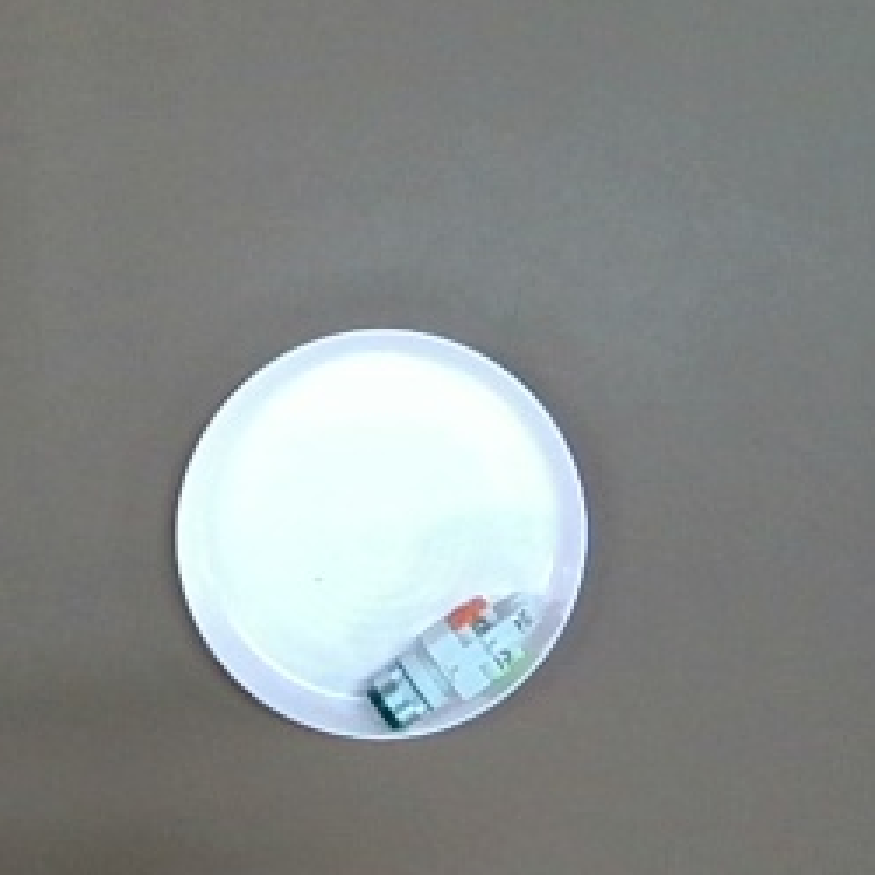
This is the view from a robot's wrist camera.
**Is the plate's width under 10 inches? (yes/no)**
yes

